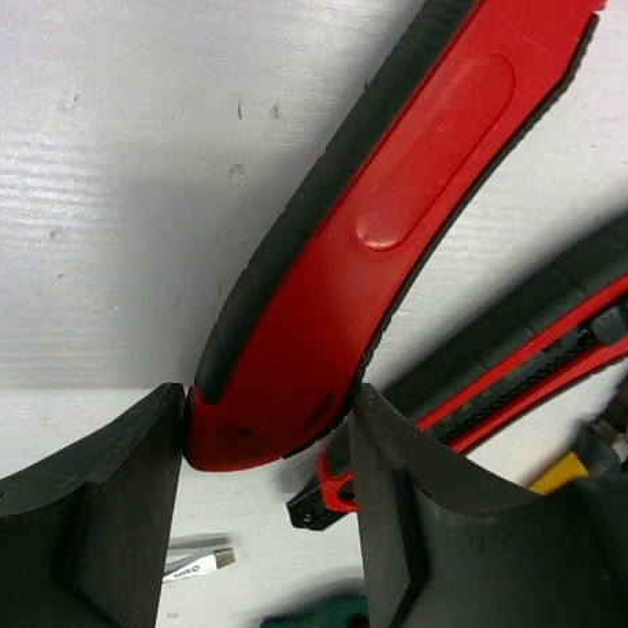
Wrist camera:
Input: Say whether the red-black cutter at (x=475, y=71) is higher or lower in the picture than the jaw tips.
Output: Higher.
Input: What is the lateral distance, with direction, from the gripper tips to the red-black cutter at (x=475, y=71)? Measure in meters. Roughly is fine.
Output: 0.04 meters to the right.
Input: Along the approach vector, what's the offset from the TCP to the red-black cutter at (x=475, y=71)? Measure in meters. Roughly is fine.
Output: Approximately 0.02 meters.
